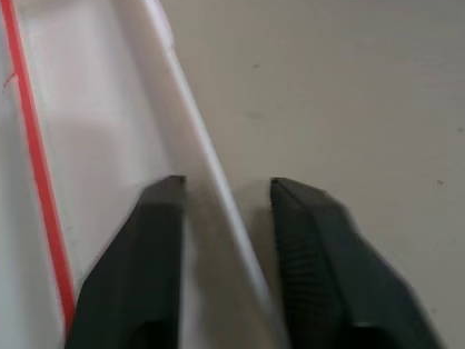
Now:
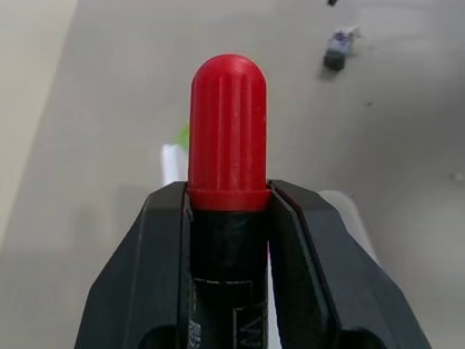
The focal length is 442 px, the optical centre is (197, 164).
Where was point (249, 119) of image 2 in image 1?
moved
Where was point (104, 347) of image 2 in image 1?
on the gripper
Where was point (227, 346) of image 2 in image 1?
moved
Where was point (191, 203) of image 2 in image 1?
on the gripper
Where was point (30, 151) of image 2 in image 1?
out of view
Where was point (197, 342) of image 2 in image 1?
moved
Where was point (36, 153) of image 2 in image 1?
out of view
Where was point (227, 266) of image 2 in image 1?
moved
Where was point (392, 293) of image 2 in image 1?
on the gripper
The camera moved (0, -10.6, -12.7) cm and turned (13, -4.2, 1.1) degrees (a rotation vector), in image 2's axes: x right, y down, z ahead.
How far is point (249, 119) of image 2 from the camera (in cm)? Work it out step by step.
Match in image 1: it moved, so can't triangulate
Estimated depth ~ 9.4 cm
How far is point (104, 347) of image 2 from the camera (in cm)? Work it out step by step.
Match in image 1: it moves with the camera, so can't triangulate
Estimated depth ~ 5.8 cm
